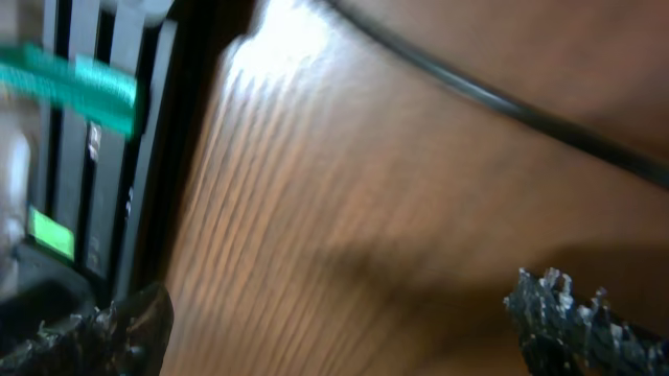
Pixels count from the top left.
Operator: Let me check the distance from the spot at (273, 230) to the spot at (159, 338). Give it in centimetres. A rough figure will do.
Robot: It comes to 7cm.
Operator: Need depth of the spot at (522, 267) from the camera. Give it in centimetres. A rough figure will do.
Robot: The camera is 13cm from the spot at (522, 267).
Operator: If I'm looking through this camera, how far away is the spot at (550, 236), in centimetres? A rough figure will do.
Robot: Roughly 12cm.
